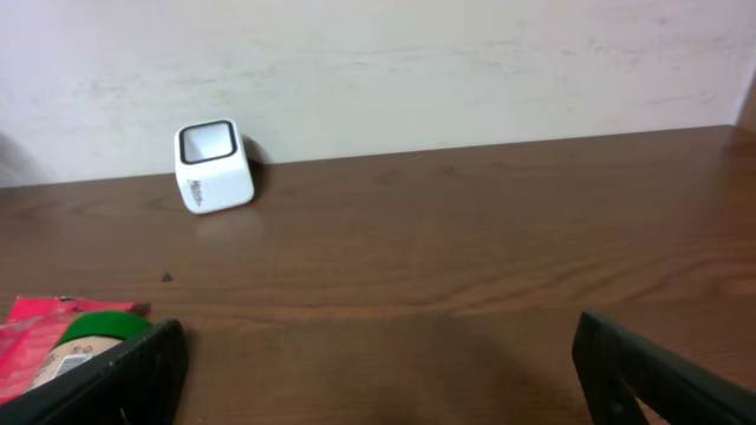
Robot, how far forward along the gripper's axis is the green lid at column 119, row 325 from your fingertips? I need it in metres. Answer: 0.124 m
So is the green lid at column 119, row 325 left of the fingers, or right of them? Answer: left
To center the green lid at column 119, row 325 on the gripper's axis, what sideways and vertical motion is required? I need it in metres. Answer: left by 0.169 m; down by 0.102 m
